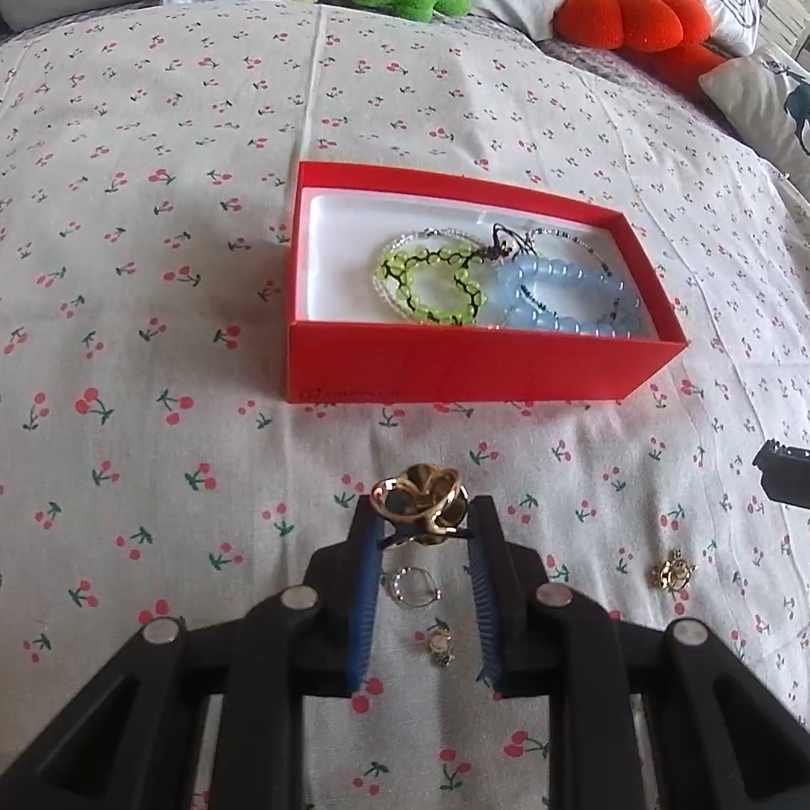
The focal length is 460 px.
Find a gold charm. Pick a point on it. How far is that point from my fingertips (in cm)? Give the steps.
Where the fingertips would meet: at (421, 516), depth ≈ 13.1 cm
Gold charm: at (427, 497), depth ≈ 12.7 cm
Ahead = object depth - fingertip depth = 12.7 - 13.1 = -0.4 cm
Right of the fingertips ≈ 0.2 cm
Down from the fingertips ≈ -0.7 cm
Distance = √(ahead² + right² + down²) = √((-0.4)² + 0.2² + (-0.7)²) = 0.8 cm
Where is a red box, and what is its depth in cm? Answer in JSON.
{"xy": [349, 363], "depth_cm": 16.5}
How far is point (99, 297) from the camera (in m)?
0.172
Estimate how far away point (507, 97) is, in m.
0.339
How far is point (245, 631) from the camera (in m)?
0.066
